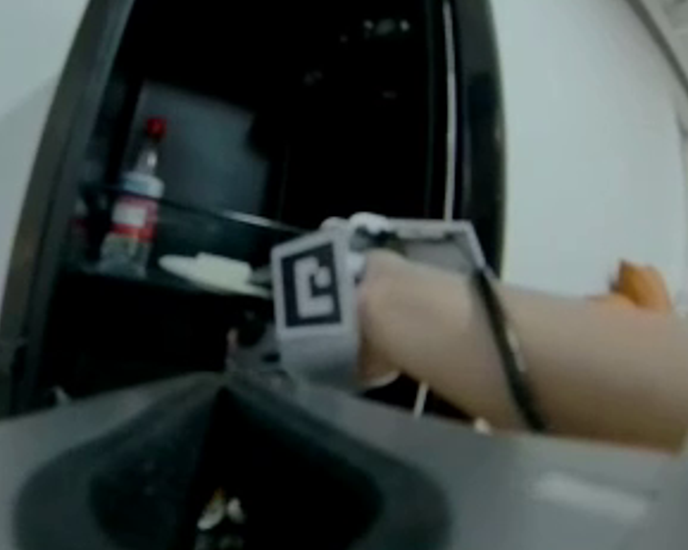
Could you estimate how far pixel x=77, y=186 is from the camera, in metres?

0.184 metres

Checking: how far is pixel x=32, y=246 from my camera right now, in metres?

0.168 metres

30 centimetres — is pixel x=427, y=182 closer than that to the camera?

no

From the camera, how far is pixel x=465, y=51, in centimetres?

34.8 centimetres

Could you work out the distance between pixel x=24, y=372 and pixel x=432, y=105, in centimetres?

44.0 centimetres

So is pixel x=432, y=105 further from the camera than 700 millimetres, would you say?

no

